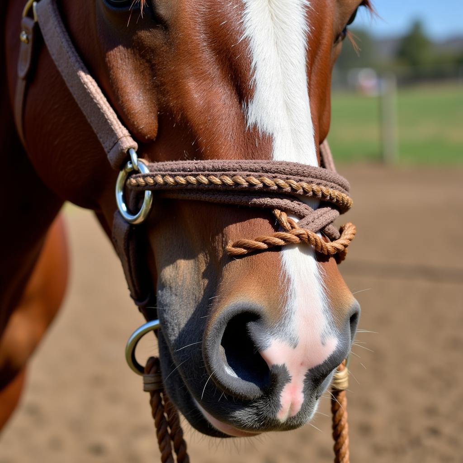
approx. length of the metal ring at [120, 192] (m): 0.061
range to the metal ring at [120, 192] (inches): 27.9
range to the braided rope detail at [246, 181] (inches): 25.0
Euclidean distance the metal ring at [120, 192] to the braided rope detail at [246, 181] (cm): 13.0
